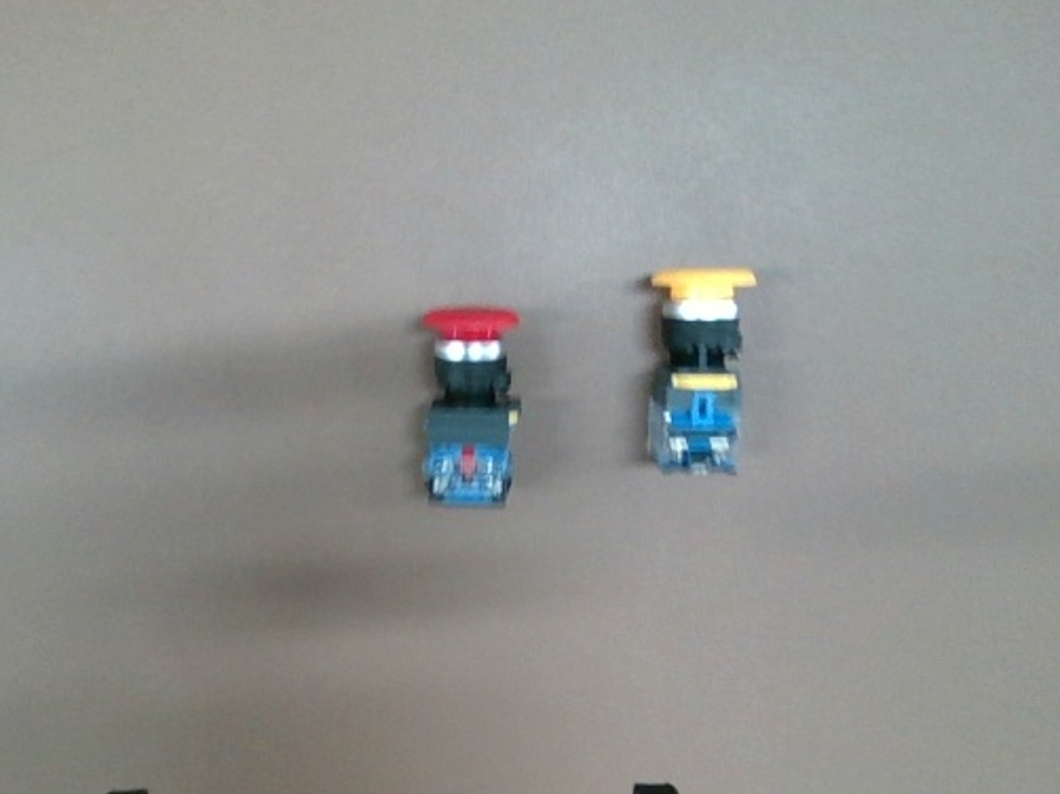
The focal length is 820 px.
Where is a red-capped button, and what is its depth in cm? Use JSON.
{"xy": [452, 322], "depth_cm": 32.0}
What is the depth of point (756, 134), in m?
0.32
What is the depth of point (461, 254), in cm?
33.6
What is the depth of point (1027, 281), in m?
0.32
